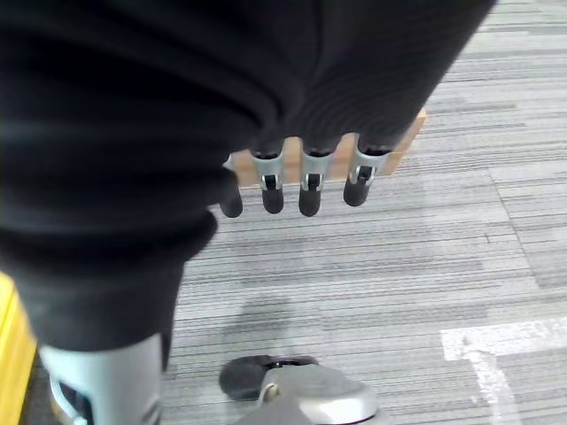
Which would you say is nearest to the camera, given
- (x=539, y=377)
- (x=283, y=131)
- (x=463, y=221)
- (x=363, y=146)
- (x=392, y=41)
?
(x=392, y=41)

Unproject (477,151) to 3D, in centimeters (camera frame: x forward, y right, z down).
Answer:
(68.7, 51.2, -18.1)

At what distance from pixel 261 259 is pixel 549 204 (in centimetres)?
66.2

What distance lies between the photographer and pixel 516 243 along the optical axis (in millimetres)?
591

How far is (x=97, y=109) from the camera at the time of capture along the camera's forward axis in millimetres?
45

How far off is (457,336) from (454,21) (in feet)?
2.012

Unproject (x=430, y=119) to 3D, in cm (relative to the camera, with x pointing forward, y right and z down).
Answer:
(73.4, 42.1, -27.8)

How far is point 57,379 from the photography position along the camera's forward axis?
0.065 metres

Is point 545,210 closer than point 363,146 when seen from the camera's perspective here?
No

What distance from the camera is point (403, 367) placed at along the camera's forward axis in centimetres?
50.8

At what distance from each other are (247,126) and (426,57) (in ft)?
0.159

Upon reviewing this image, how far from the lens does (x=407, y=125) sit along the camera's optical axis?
101 millimetres

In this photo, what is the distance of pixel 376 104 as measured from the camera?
0.085 meters

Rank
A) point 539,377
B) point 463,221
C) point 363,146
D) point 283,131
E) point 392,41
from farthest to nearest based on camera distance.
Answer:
1. point 463,221
2. point 539,377
3. point 363,146
4. point 283,131
5. point 392,41

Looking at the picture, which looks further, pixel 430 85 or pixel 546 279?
pixel 546 279

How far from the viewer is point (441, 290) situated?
560mm

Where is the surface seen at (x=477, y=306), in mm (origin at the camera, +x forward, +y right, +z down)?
(545, 405, 159)

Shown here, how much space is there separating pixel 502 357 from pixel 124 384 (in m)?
0.672

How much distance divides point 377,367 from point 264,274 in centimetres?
27.4

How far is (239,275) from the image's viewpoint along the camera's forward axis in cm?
59.2

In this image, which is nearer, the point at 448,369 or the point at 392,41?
the point at 392,41

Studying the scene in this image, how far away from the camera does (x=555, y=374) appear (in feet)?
1.606

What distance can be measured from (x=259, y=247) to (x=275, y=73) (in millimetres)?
557
